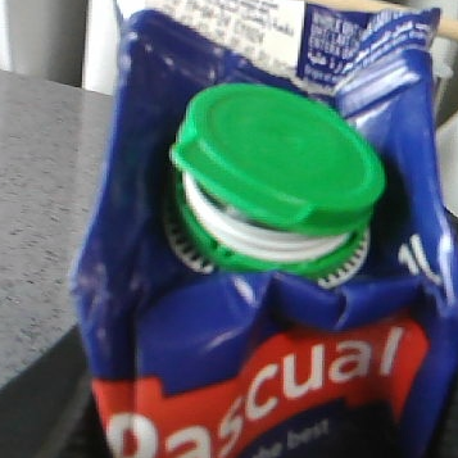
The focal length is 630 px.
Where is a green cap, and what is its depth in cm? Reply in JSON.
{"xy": [268, 150], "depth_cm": 7.9}
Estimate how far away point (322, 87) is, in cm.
10.1
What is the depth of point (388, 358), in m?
0.085
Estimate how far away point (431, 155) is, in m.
0.083
